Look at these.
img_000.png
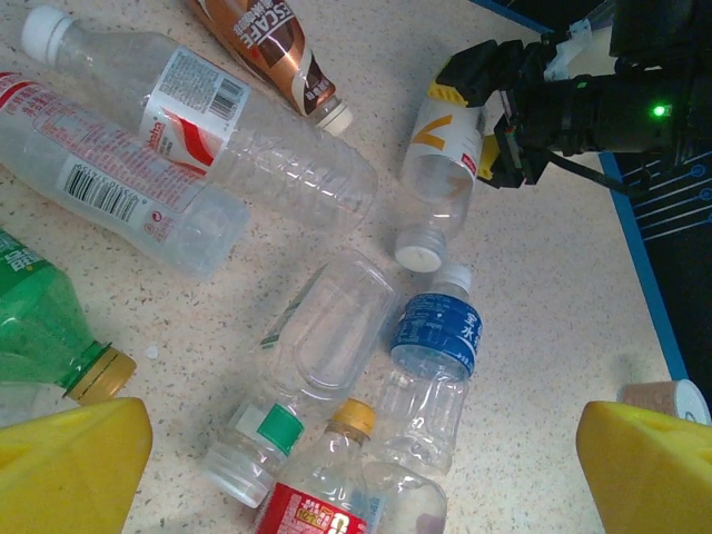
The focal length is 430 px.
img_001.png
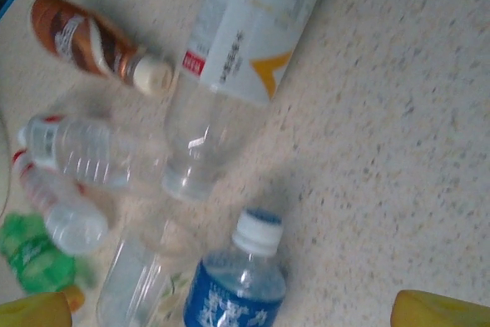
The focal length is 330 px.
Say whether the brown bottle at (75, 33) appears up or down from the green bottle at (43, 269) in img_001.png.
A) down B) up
B
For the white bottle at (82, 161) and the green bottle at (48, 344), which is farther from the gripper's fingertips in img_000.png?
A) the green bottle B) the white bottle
B
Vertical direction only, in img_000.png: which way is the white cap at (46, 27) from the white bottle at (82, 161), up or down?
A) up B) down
A
